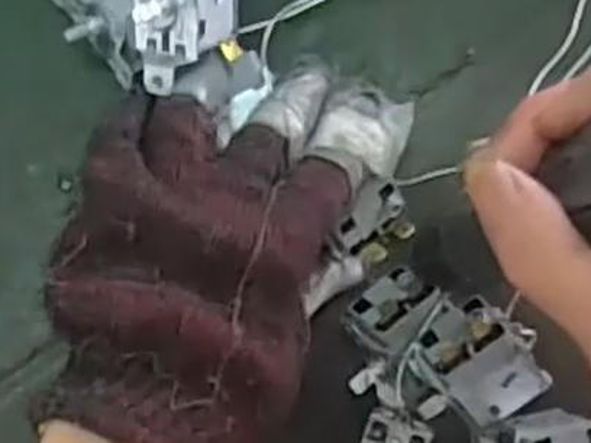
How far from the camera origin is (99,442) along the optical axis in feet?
1.029

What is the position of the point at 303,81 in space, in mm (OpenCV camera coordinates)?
(3, -54, 391)

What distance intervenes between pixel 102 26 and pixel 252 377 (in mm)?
162

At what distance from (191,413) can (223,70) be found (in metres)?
0.139

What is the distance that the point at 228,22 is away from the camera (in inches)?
14.91

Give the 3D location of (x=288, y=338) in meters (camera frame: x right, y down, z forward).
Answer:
(-0.002, 0.041, 0.350)

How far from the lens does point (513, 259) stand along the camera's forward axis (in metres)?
0.259

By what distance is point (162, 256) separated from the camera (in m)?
0.329

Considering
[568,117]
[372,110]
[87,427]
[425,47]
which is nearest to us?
[568,117]

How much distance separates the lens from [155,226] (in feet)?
1.083

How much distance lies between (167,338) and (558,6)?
0.221 m

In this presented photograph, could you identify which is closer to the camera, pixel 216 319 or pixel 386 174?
pixel 216 319

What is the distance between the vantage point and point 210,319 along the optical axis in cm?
32.4

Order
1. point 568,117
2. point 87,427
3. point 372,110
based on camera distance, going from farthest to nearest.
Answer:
point 372,110, point 87,427, point 568,117

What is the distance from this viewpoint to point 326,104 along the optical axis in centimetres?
38.8

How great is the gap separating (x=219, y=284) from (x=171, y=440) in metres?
0.053

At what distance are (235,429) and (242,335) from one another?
1.24 inches

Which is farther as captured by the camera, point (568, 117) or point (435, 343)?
point (435, 343)

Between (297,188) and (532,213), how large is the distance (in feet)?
0.354

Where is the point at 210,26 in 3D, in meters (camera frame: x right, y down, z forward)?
(-0.031, -0.072, 0.371)

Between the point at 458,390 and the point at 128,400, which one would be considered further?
the point at 458,390

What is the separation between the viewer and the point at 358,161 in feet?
1.206

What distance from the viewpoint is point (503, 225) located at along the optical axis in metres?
0.261
